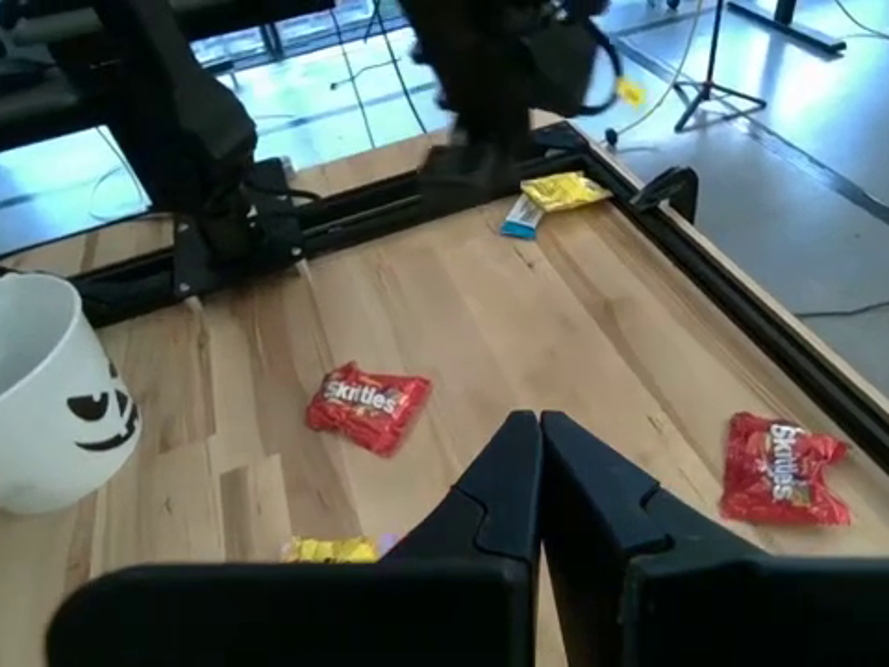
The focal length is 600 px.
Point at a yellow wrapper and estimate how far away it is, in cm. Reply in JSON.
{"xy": [563, 191], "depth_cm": 60.0}
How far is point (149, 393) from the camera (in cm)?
49.8
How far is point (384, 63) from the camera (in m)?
3.111
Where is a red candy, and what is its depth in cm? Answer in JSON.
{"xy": [778, 454], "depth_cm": 37.9}
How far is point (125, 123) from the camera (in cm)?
88.5
